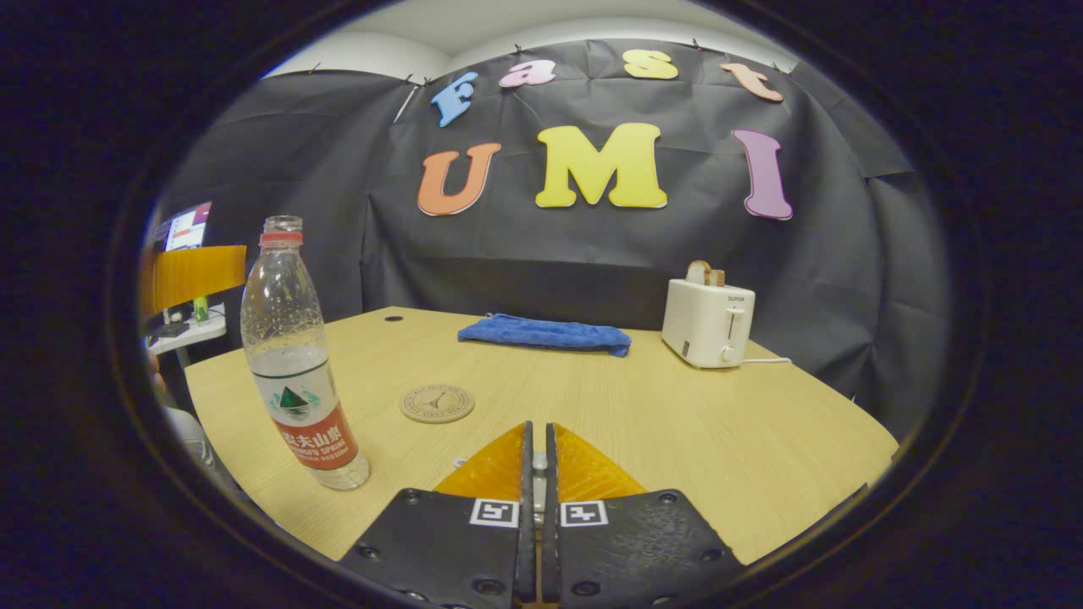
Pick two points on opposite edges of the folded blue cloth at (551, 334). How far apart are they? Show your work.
Real span ≈ 34.9 cm
Edge pixels: (469, 326), (631, 343)
Span in pixels = √((631 - 469)² + (343 - 326)²) = 163 px
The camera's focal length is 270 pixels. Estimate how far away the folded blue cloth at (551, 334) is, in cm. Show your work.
Depth = focal length × real span / span in pixels = 270 × 34.9 / 163 = 57.8 cm
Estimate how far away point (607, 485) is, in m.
0.08
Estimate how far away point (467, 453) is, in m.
0.21
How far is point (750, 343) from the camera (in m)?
0.54
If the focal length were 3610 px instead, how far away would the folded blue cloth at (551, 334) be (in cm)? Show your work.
Depth = focal length × real span / span in pixels = 3610 × 34.9 / 163 = 772.9 cm
